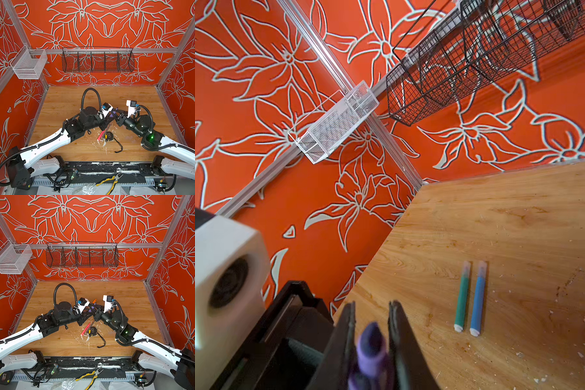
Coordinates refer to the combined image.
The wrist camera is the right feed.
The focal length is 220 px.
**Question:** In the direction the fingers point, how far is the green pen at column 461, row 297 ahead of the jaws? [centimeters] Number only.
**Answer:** 22.6

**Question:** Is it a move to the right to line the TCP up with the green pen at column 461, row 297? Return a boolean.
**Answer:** true

